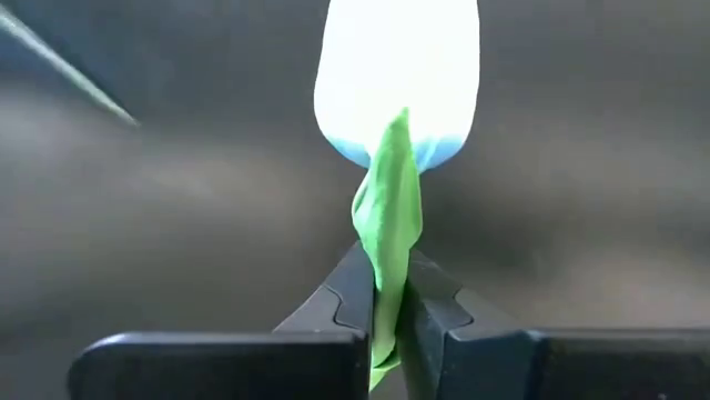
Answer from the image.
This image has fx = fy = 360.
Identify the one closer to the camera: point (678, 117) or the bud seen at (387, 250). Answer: bud seen at (387, 250)
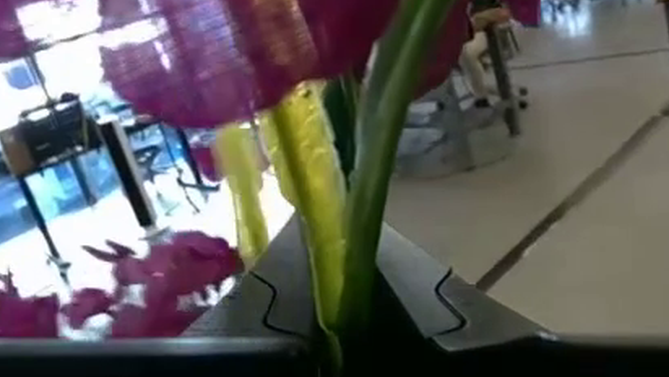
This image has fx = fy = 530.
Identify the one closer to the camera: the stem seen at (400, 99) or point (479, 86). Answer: stem seen at (400, 99)
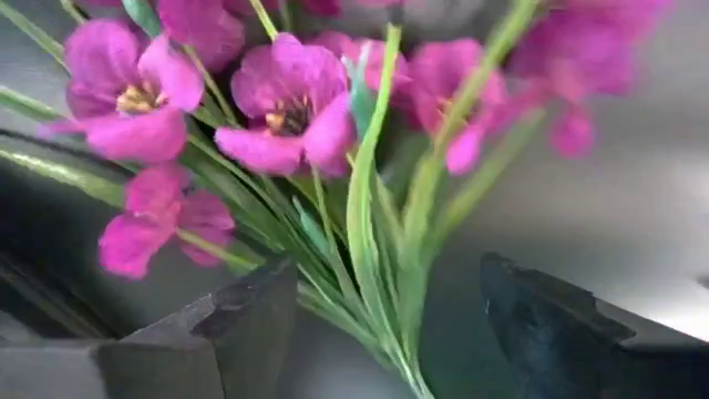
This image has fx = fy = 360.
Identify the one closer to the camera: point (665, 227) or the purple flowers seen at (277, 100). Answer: purple flowers seen at (277, 100)
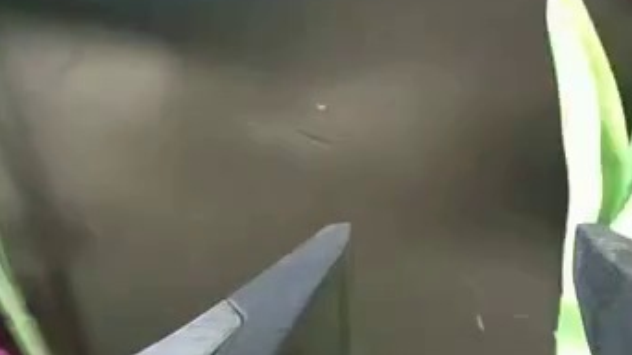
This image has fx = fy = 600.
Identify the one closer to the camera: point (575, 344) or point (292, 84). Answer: point (575, 344)
